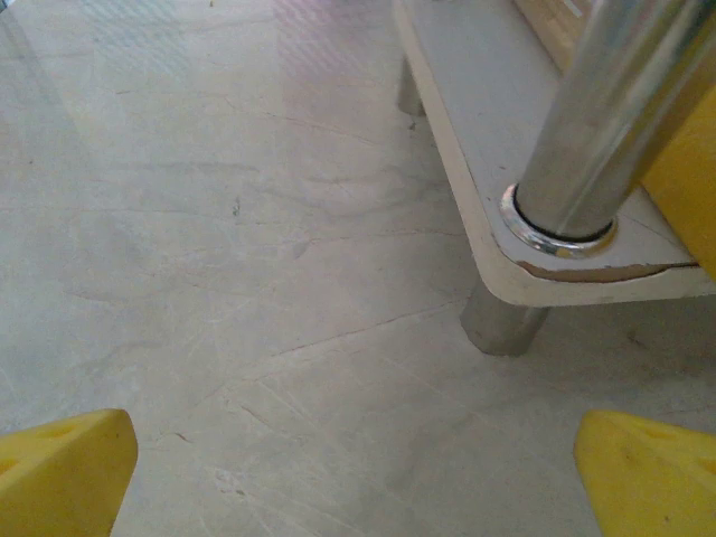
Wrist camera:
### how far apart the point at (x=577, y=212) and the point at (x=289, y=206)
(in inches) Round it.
5

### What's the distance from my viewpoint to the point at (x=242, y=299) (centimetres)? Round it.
18

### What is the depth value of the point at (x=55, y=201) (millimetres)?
213

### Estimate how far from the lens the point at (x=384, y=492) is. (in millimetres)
135

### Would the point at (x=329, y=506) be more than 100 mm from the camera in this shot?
Yes.

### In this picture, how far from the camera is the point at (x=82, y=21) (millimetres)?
336

